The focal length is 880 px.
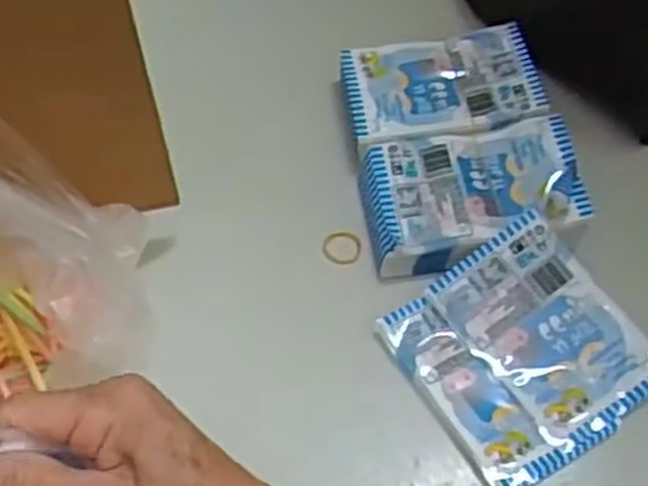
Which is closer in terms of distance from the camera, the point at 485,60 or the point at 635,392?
the point at 635,392

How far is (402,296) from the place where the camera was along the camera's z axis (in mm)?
460

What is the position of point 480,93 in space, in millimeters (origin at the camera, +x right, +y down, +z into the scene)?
(88, -84, 509)

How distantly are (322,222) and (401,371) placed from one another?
0.097 metres

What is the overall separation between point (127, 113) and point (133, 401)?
14.4 centimetres

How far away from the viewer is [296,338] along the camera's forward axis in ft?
1.459

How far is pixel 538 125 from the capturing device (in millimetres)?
485

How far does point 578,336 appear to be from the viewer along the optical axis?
1.461 feet

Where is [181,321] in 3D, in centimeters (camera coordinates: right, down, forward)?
(-7.3, 4.0, 44.4)

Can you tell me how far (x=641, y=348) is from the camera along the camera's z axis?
1.440 ft

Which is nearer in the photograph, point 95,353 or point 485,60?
point 95,353

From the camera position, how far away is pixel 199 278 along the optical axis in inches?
18.14

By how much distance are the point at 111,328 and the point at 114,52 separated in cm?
12.1

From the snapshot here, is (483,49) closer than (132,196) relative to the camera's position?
No

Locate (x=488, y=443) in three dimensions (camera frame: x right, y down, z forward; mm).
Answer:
(78, 96, 423)

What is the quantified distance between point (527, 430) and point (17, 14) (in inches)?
11.57

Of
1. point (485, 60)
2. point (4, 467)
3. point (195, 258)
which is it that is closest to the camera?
point (4, 467)

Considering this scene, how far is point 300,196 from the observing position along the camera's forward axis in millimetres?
495

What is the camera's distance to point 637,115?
0.495 metres

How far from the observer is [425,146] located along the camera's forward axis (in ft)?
1.600

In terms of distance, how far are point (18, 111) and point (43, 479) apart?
0.156 meters

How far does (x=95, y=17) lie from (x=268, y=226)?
16.9 centimetres

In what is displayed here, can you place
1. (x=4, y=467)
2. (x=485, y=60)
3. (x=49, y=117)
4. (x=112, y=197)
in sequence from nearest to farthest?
(x=4, y=467)
(x=49, y=117)
(x=112, y=197)
(x=485, y=60)
